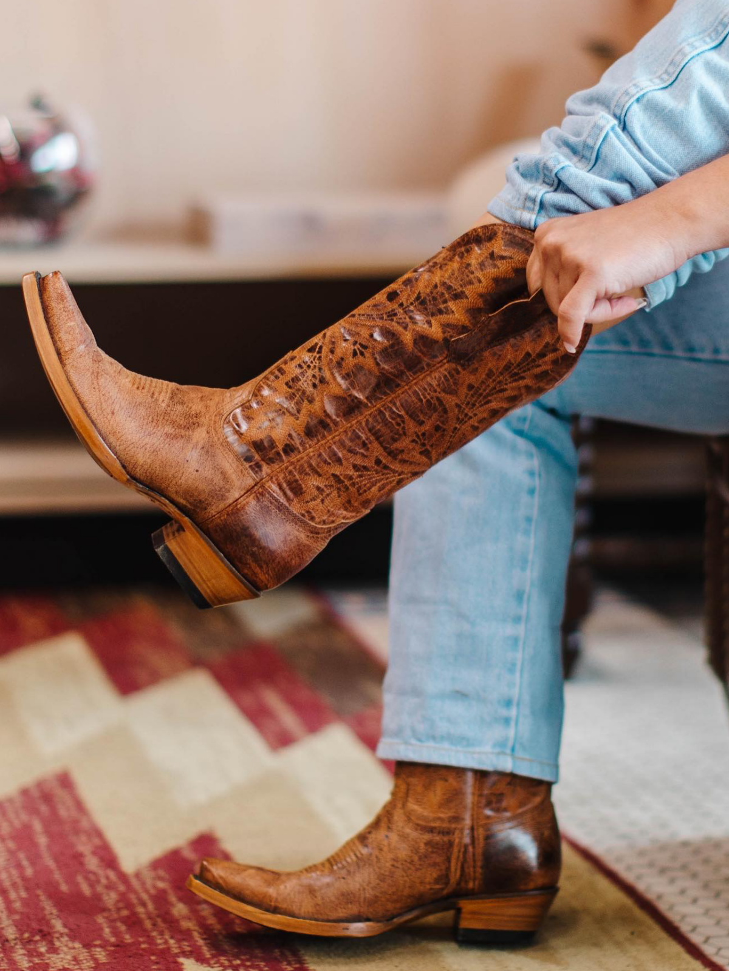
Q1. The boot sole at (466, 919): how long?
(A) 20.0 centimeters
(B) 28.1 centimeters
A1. (B) 28.1 centimeters

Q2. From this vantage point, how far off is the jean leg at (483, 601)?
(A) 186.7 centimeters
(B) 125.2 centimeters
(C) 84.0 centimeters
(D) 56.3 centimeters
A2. (B) 125.2 centimeters

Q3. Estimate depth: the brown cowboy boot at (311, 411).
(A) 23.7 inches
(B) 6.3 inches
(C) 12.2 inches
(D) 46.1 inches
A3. (D) 46.1 inches

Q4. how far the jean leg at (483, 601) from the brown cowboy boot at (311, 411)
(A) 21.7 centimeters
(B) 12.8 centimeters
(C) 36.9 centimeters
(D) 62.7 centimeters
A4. (A) 21.7 centimeters

